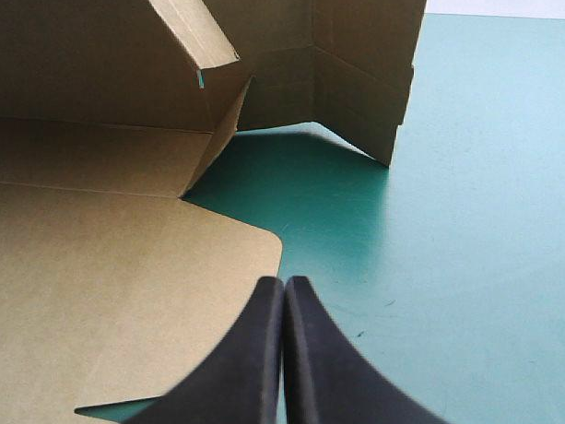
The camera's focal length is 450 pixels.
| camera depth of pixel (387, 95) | 0.353 meters |
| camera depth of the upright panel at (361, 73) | 0.357 meters |
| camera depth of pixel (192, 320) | 0.306 meters |
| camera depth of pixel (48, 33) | 0.355 meters |
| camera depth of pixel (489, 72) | 0.545 meters |
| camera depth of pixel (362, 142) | 0.421 meters |
